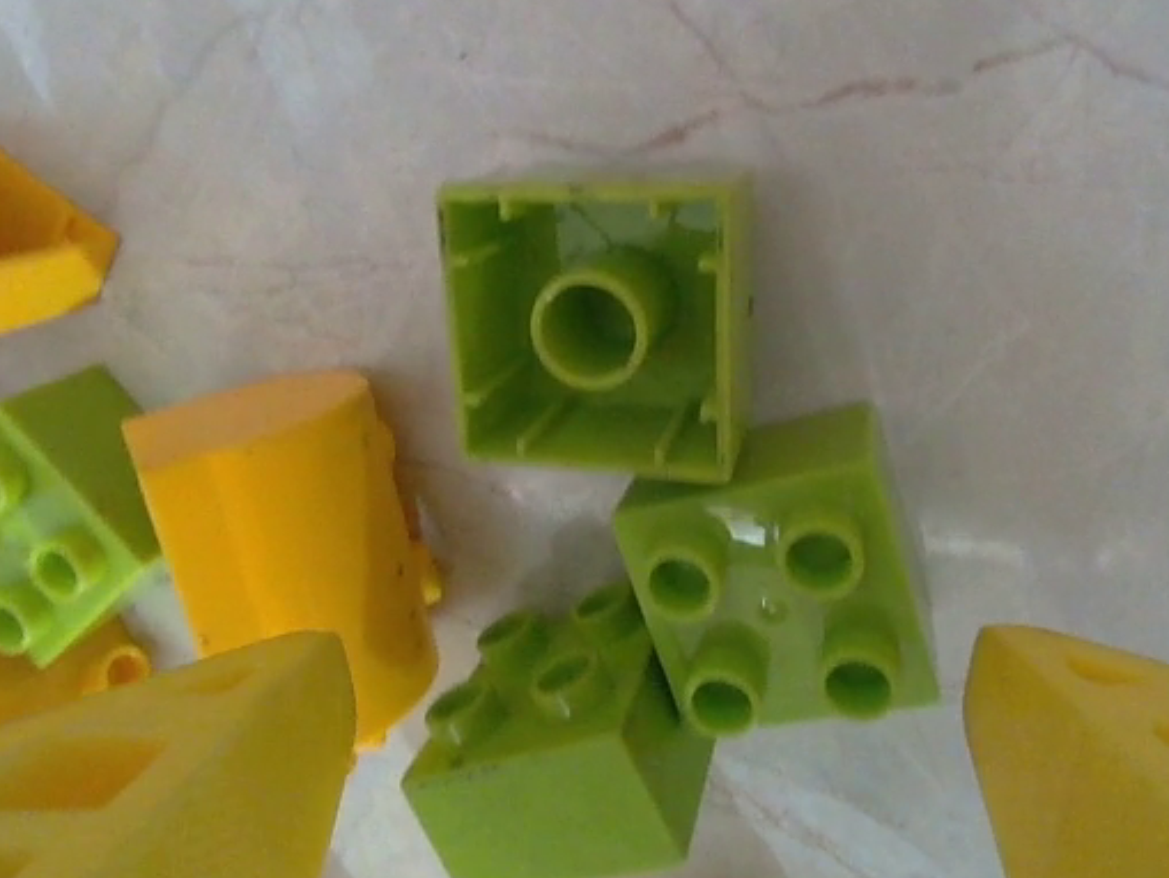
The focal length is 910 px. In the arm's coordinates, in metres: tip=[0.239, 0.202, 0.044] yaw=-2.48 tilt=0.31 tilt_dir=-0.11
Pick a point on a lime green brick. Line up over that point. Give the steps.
Lime green brick: pixel (556, 771)
Spot straight below the gripper: (679, 614)
Gap right in the picture ≈ -0.013 m
Gap up in the picture ≈ -0.018 m
Picture right, in the arm's axes = (cos(yaw), sin(yaw)) = (cos(-2.48), sin(-2.48)) = (-0.789, -0.614)
Picture up, in the arm's axes = (-sin(yaw), cos(yaw)) = (0.614, -0.789)
Move = gap right * picture right + gap up * picture up = -0.013 * (-0.789, -0.614) + (-0.018) * (0.614, -0.789) = (-0.001, 0.022) m
New position = tip + move = (0.239, 0.202) + (-0.001, 0.022) = (0.238, 0.224) m
Length of the move = sqrt((-0.001)^2 + 0.022^2) = 0.022 m
Lined up already (within 0.02 m)? 0.022 >= 0.02, so no
